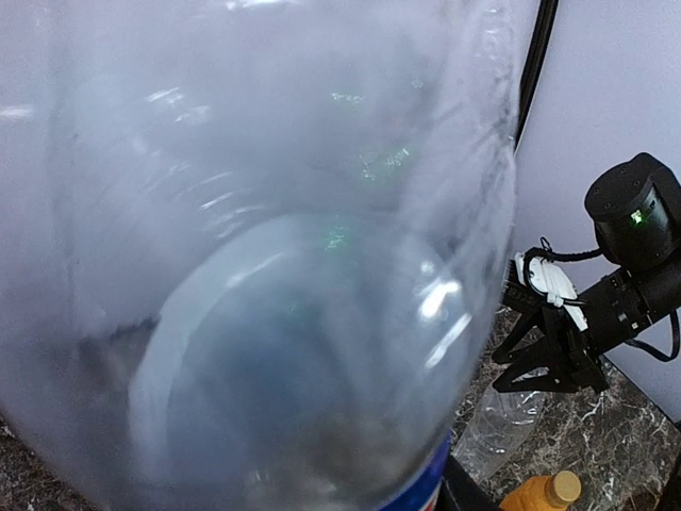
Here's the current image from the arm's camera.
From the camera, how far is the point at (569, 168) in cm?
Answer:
67.0 cm.
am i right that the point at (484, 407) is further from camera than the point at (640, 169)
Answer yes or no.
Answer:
Yes.
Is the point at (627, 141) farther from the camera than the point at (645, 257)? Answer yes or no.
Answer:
Yes.
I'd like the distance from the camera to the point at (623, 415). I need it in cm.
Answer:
47.6 cm.
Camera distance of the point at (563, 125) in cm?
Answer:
65.6 cm.
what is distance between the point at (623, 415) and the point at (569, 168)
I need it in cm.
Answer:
52.2 cm.
